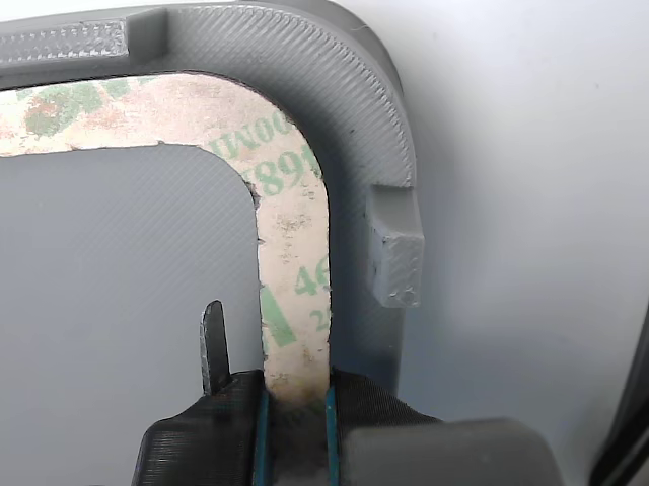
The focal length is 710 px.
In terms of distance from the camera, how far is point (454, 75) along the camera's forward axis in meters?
0.160

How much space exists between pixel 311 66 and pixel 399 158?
0.84 inches

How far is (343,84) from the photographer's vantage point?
0.109 metres

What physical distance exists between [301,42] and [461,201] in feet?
0.262

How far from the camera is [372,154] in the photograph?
0.115 metres

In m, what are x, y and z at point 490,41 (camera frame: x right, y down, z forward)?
(0.037, -0.052, 0.156)

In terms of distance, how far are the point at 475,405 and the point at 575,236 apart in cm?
6.0

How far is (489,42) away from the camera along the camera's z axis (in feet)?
0.511

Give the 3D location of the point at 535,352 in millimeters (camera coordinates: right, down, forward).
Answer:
(58, 27, 193)

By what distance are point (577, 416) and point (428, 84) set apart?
0.115m

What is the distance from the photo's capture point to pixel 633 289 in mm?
184

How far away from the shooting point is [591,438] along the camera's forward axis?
20.8cm

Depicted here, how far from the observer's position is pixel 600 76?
0.157 metres

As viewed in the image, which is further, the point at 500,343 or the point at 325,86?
the point at 500,343

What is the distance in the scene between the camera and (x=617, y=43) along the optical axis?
153 millimetres

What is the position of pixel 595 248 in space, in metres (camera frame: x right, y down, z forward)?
(0.071, -0.003, 0.178)

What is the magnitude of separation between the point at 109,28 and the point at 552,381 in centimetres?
16.1

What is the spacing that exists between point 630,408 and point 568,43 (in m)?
0.118

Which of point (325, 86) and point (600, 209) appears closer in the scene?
point (325, 86)

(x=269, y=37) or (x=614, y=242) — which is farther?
(x=614, y=242)

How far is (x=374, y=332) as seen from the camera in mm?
132
